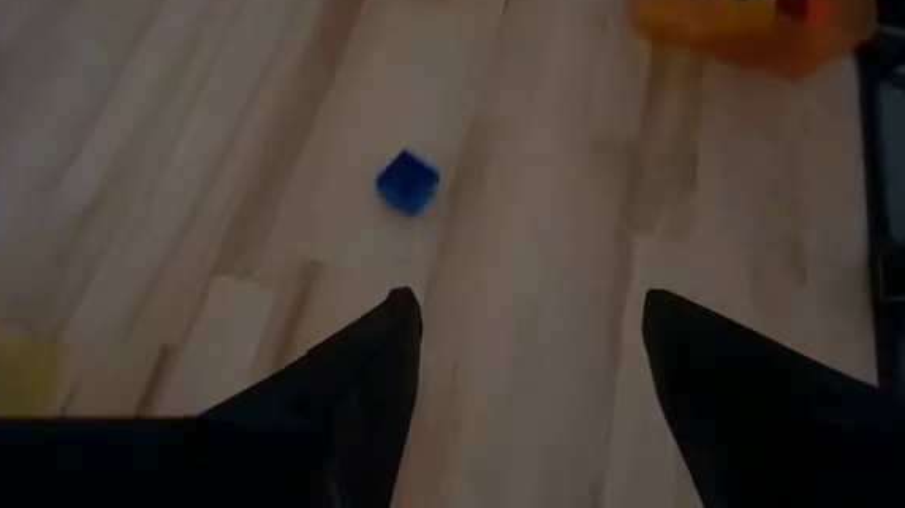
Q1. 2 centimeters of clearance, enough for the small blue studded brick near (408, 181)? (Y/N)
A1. N

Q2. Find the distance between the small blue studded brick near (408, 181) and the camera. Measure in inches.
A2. 13.9 inches

